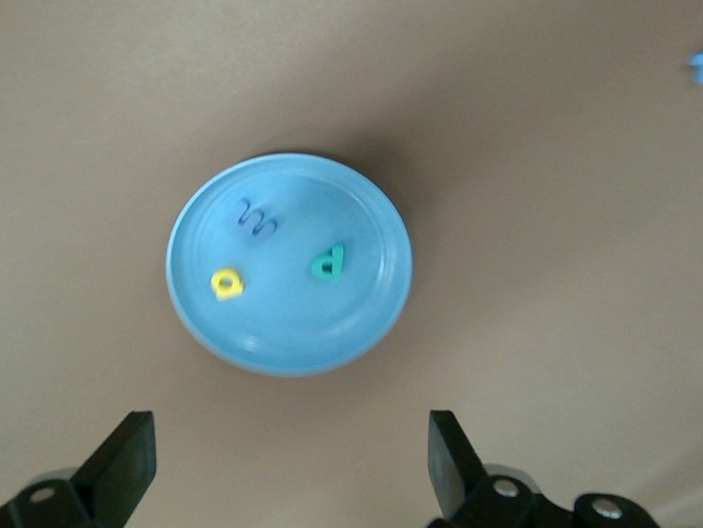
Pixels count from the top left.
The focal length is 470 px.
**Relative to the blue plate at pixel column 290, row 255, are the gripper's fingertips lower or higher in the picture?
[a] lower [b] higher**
[a] lower

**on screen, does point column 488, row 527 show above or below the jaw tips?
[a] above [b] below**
[b] below

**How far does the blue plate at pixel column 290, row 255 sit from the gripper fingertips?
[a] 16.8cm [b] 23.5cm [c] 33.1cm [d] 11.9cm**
[b] 23.5cm

